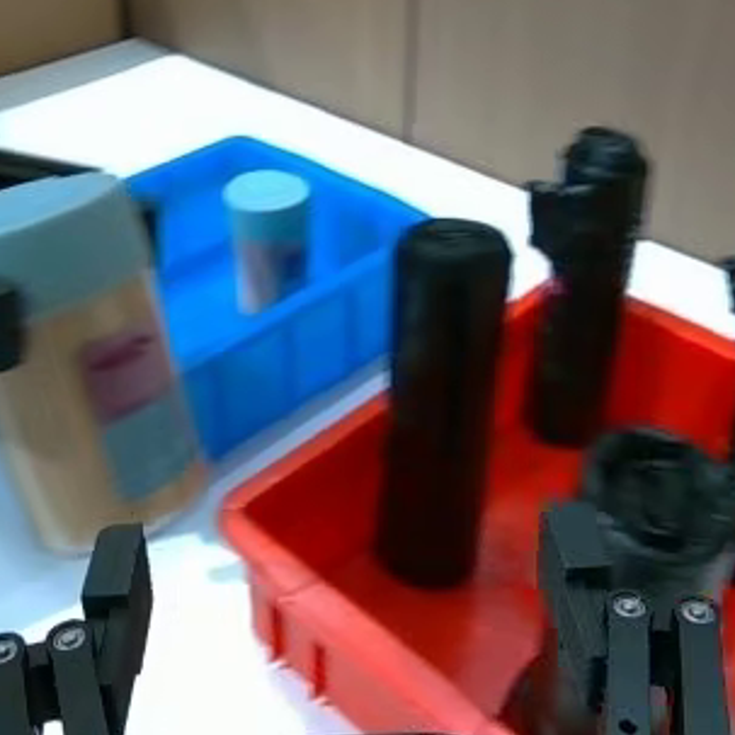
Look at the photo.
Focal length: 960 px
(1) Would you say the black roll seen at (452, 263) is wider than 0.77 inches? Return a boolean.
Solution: True
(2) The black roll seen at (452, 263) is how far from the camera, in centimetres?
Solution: 33.2 centimetres
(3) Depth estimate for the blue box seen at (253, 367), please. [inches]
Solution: 18.4 inches
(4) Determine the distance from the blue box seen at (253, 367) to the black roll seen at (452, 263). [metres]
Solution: 0.165 metres
